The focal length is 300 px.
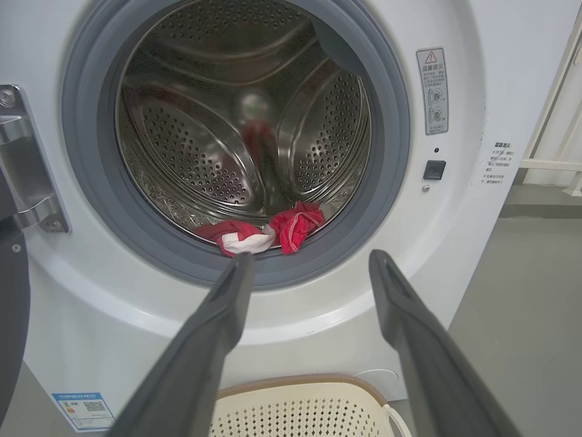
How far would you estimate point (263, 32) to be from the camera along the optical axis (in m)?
0.557

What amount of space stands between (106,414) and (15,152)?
0.416m

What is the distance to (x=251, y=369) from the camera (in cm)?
43.4

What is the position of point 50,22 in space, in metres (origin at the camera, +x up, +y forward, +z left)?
(0.155, 0.241, 0.191)

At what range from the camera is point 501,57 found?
0.862 ft

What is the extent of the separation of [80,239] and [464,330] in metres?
0.834

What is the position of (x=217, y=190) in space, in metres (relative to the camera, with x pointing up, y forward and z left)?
(0.064, 0.704, 0.168)

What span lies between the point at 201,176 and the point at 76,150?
40.5cm

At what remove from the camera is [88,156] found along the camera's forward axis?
0.291m

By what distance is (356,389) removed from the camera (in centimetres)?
44.3

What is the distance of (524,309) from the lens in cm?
79.0

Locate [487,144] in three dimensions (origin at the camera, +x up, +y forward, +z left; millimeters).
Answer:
(79, 301, -211)

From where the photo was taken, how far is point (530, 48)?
0.854 feet

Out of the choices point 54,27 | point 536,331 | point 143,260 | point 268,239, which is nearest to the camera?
point 54,27

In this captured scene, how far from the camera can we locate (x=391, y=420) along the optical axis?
0.405 metres

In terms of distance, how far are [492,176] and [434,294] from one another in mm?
177

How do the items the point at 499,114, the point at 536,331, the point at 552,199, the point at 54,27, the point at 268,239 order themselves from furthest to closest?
the point at 552,199
the point at 536,331
the point at 268,239
the point at 499,114
the point at 54,27

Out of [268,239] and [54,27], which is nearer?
[54,27]

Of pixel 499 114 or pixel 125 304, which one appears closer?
pixel 499 114

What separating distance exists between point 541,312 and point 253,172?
90.7cm

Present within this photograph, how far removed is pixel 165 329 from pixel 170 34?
1.673 feet

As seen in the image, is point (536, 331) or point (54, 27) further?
point (536, 331)

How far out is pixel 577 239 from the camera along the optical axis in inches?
45.84
